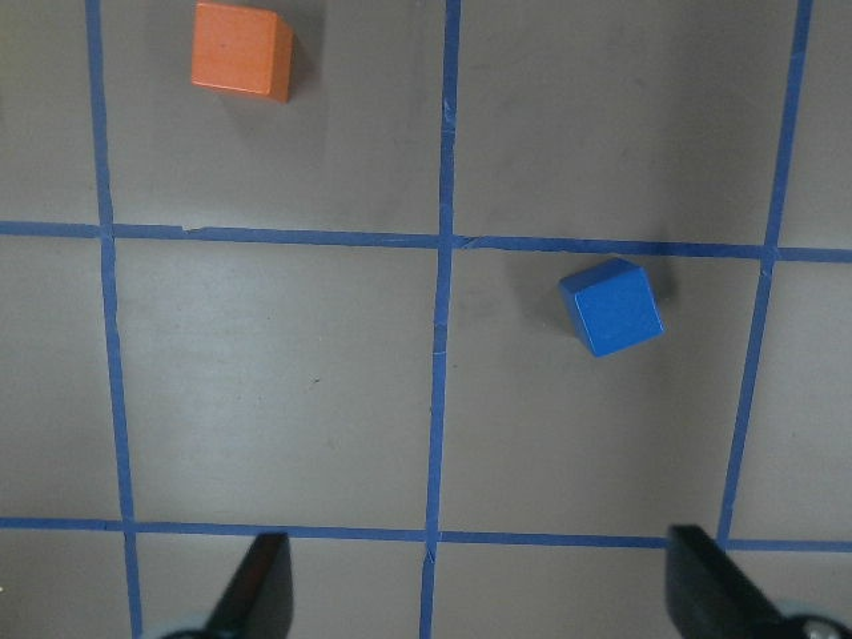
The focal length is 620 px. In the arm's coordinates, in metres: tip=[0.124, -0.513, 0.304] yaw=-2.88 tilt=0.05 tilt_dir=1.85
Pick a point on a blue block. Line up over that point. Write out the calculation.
Blue block: pixel (607, 298)
Where the gripper would land: (445, 331)
Error right in the image: about 0.106 m
Error up in the image: about 0.029 m
Image right, in the arm's axes = (cos(yaw), sin(yaw)) = (cos(-2.88), sin(-2.88)) = (-0.966, -0.259)
Image up, in the arm's axes = (-sin(yaw), cos(yaw)) = (0.259, -0.966)
Move = error right * image right + error up * image up = 0.106 * (-0.966, -0.259) + 0.029 * (0.259, -0.966) = (-0.095, -0.055) m
New position = tip + move = (0.124, -0.513) + (-0.095, -0.055) = (0.029, -0.568) m
Length of the move = sqrt((-0.095)^2 + (-0.055)^2) = 0.110 m
Lined up to begin with (within 0.02 m)? 0.110 >= 0.02, so no
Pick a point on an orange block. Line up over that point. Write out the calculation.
Orange block: pixel (241, 43)
Where the gripper would land: (445, 331)
Error right in the image: about -0.121 m
Error up in the image: about 0.191 m
Image right, in the arm's axes = (cos(yaw), sin(yaw)) = (cos(-2.88), sin(-2.88)) = (-0.966, -0.259)
Image up, in the arm's axes = (-sin(yaw), cos(yaw)) = (0.259, -0.966)
Move = error right * image right + error up * image up = -0.121 * (-0.966, -0.259) + 0.191 * (0.259, -0.966) = (0.166, -0.153) m
New position = tip + move = (0.124, -0.513) + (0.166, -0.153) = (0.290, -0.666) m
Length of the move = sqrt(0.166^2 + (-0.153)^2) = 0.226 m
Lined up to begin with (within 0.02 m)? 0.226 >= 0.02, so no
